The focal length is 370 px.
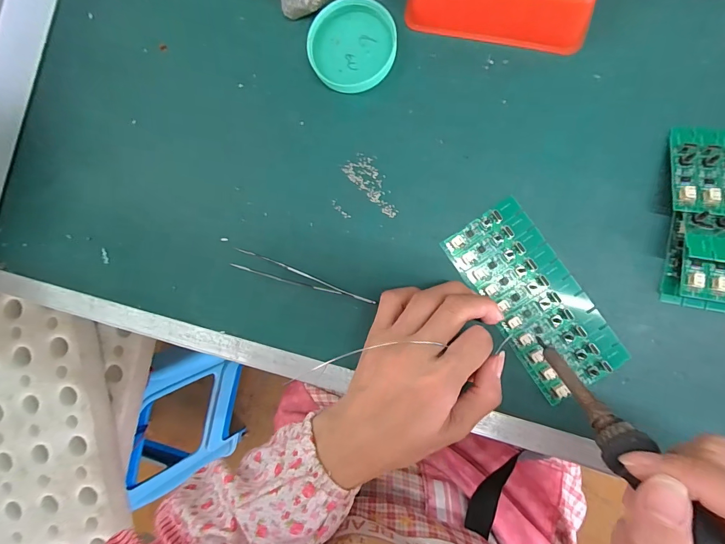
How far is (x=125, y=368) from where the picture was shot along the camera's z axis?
1.722 feet

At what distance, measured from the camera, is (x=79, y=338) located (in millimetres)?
505

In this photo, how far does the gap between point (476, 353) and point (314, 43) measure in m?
0.257

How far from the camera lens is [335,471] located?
0.776ft

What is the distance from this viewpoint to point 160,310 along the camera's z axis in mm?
308

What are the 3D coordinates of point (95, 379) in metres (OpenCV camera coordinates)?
(-0.379, 0.153, 0.520)

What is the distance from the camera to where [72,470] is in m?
0.498

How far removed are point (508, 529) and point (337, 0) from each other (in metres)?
0.492

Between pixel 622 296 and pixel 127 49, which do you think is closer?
pixel 622 296

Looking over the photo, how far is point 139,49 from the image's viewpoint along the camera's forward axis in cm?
31.3

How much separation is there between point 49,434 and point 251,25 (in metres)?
0.574

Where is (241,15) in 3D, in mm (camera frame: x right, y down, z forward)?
(-100, -213, 304)

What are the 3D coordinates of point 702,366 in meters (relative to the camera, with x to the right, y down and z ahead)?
(0.230, 0.064, 0.248)

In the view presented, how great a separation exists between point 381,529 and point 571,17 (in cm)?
38.0

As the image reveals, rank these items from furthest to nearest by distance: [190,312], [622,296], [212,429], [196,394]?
[196,394] → [212,429] → [190,312] → [622,296]

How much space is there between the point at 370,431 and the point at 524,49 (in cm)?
28.8

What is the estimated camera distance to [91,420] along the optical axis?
1.645ft

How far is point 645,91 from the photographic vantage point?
0.840 feet

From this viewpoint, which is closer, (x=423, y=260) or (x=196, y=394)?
(x=423, y=260)

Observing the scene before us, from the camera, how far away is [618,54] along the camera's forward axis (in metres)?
0.257

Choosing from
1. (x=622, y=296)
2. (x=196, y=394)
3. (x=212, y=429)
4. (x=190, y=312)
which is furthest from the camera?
(x=196, y=394)

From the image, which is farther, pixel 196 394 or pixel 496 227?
pixel 196 394

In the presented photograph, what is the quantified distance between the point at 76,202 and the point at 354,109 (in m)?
0.247
